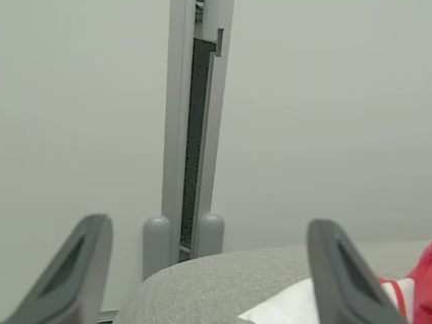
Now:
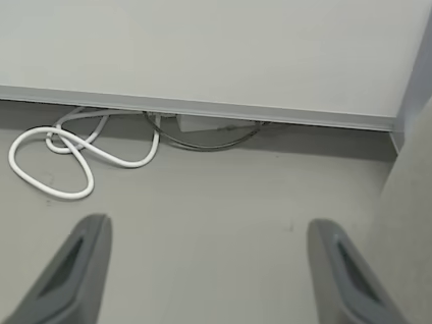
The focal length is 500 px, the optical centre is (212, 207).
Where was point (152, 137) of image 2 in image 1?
out of view
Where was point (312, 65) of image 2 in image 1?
hidden
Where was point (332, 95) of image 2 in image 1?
hidden
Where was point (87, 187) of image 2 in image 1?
out of view
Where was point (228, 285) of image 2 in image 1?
out of view
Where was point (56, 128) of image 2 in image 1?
out of view
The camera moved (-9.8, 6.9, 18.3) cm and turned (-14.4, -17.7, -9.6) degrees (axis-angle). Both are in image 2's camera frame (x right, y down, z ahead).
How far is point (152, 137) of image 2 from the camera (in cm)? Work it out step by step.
Match in image 1: out of view, so can't triangulate
Depth by eye ≈ 69.9 cm
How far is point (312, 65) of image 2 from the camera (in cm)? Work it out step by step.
Match in image 1: hidden, so can't triangulate
Depth by eye ≈ 58.0 cm
